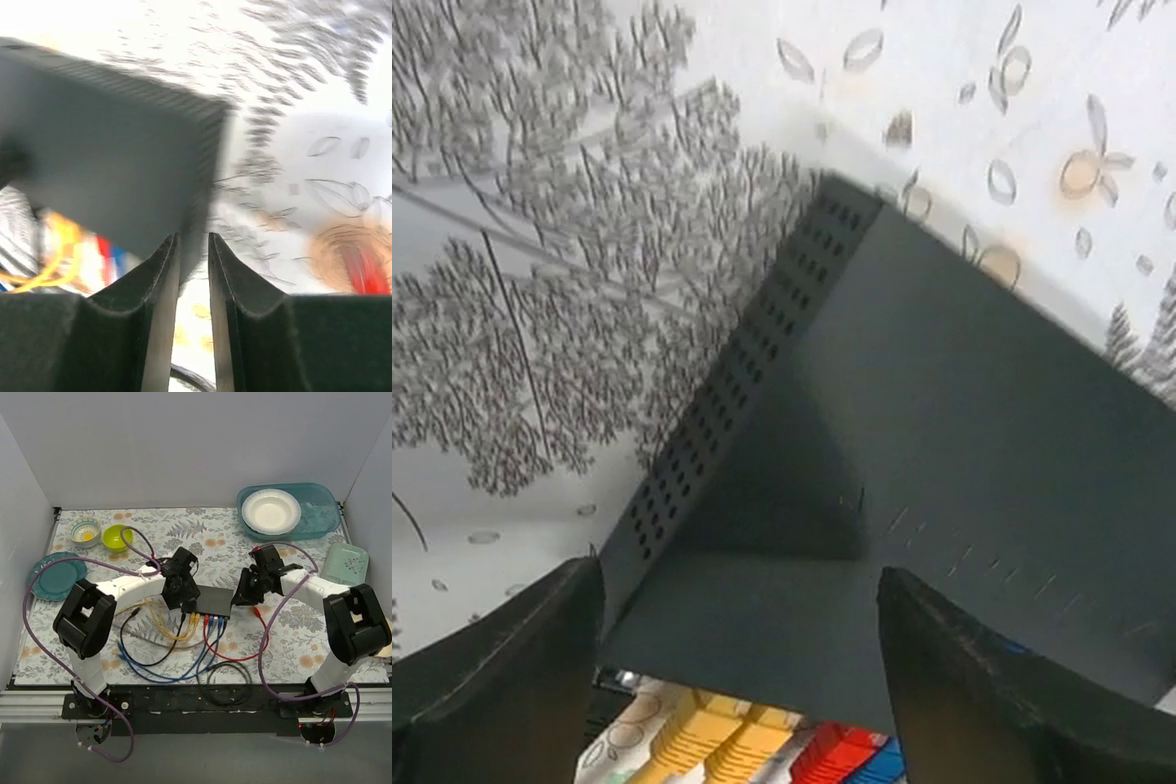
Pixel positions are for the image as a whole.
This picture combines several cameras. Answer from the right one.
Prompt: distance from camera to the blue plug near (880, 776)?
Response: 21.2 centimeters

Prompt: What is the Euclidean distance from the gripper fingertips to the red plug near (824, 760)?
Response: 7.9 centimeters

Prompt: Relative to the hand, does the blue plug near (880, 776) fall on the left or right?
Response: right

